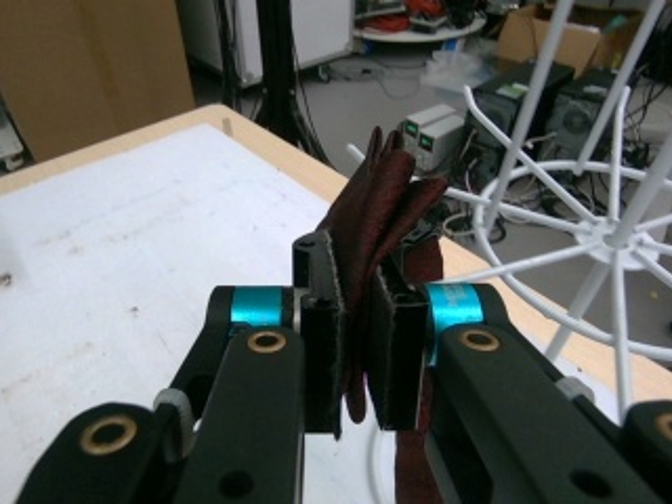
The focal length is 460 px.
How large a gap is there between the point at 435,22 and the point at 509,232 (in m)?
1.643

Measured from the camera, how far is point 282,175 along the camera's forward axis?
1.924 ft

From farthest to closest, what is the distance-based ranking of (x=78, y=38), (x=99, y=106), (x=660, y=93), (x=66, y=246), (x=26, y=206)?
(x=660, y=93) → (x=99, y=106) → (x=78, y=38) → (x=26, y=206) → (x=66, y=246)

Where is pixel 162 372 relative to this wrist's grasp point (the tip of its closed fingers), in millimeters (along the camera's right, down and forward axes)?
(-141, 93, 250)

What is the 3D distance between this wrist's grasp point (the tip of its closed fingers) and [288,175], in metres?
0.521

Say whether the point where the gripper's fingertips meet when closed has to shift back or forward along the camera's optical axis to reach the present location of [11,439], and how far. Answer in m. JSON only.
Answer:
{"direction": "forward", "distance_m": 0.203}

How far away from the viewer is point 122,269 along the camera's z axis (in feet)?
1.487

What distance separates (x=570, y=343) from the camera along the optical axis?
0.399m

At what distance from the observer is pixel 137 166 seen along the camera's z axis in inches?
23.77

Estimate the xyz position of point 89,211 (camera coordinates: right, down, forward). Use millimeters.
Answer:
(-300, -50, 529)

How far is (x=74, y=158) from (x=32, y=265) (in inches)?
10.13

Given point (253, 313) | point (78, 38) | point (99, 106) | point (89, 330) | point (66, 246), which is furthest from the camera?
point (99, 106)

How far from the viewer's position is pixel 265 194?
0.555m

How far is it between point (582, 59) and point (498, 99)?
0.947m

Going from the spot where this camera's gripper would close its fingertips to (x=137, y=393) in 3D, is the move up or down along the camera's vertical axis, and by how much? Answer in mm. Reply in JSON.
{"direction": "down", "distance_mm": 106}

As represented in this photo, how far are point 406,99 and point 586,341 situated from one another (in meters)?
2.128

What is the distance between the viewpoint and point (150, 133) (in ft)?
2.319

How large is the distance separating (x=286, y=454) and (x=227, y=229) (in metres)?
0.472

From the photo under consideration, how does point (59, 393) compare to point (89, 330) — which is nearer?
point (59, 393)

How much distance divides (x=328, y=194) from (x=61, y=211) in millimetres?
329

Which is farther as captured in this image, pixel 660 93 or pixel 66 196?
pixel 660 93

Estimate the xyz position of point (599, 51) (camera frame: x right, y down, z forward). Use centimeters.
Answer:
(115.8, -88.9, 211.2)

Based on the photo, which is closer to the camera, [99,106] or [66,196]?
[66,196]

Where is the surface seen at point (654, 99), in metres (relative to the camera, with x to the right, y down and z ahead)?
(1.507, -0.727, 2.300)

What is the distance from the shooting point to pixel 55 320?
401 mm

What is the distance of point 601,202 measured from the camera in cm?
167.4

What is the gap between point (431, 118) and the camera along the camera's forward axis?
185.9 cm
